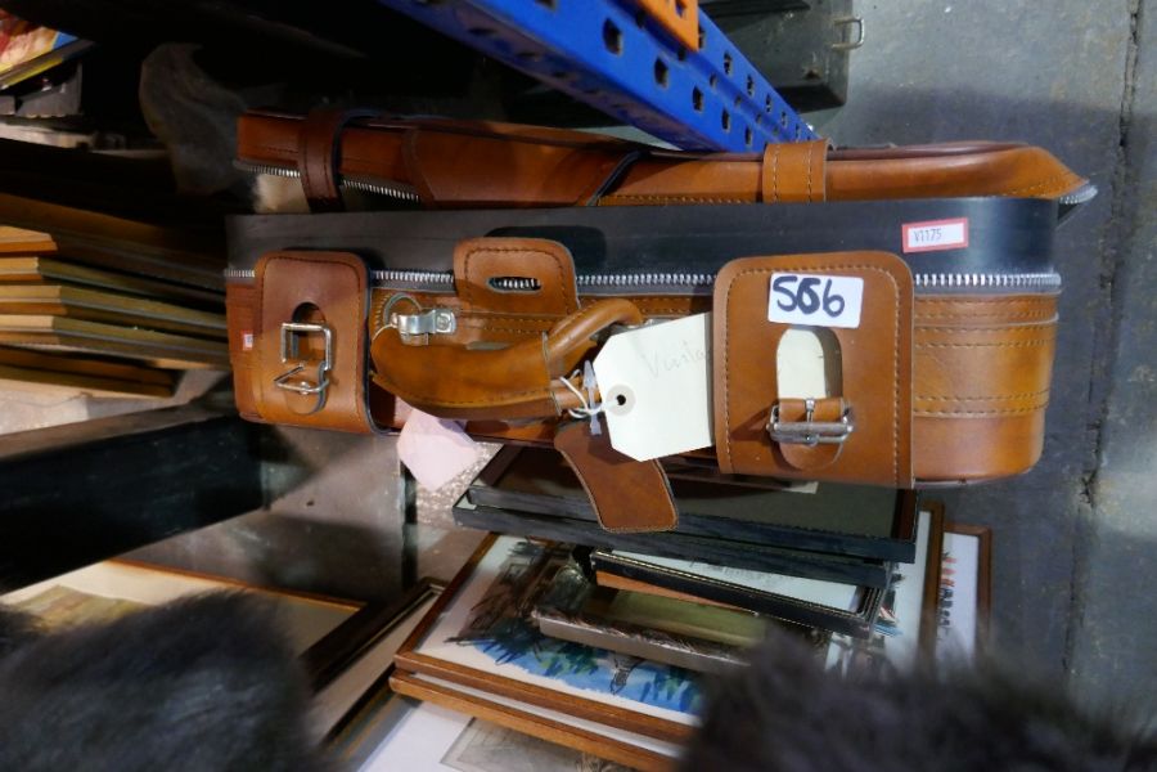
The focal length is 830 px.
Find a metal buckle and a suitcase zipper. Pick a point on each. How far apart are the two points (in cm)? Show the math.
Metal buckle: pixel (293, 353), depth ≈ 63.9 cm
Suitcase zipper: pixel (701, 281), depth ≈ 52.0 cm
Gap across the image ≈ 30.0 cm
Depth gap = 63.9 − 52.0 = 11.9 cm
Distance = √(gap across the image² + depth gap²) = √(30.0² + 11.9²) = 32.3 cm
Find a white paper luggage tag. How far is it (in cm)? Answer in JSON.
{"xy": [658, 387], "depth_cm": 52.2}
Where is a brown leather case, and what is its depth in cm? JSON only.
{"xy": [617, 169], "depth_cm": 56.1}
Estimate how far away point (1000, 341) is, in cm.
48.8
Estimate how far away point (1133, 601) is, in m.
0.88
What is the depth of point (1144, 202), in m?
0.80
